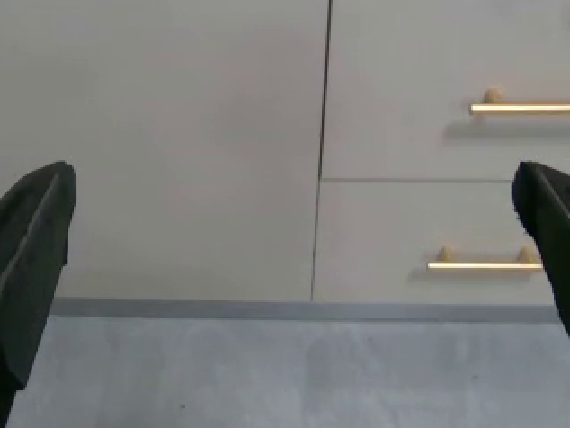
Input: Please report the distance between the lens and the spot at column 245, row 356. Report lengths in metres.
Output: about 0.746 m
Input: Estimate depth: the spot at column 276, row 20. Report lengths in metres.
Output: about 0.463 m
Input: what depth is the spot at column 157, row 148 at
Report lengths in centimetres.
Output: about 54.9 cm
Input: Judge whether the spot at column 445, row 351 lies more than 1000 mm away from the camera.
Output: no
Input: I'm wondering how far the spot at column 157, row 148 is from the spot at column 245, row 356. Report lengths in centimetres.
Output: about 31.8 cm
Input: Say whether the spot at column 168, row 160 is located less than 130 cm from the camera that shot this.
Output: yes
